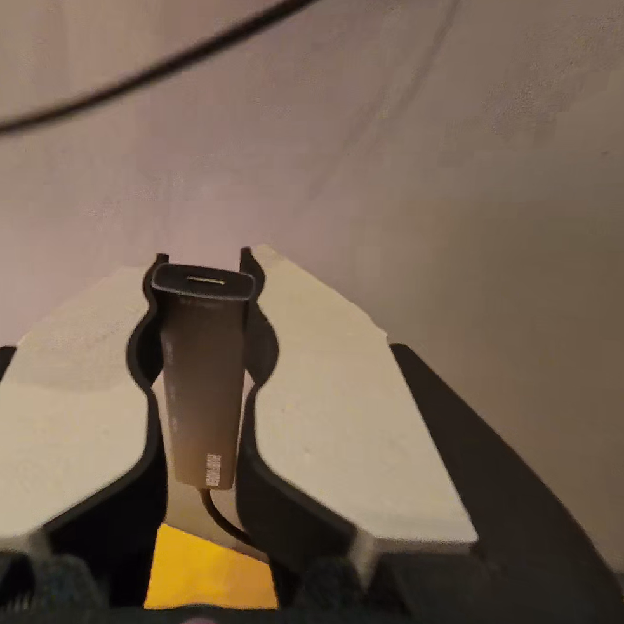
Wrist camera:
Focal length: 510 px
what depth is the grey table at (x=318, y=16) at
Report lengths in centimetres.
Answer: 19.4 centimetres
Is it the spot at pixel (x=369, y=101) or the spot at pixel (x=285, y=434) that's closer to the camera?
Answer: the spot at pixel (x=285, y=434)
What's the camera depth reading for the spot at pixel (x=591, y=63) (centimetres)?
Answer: 17.6 centimetres
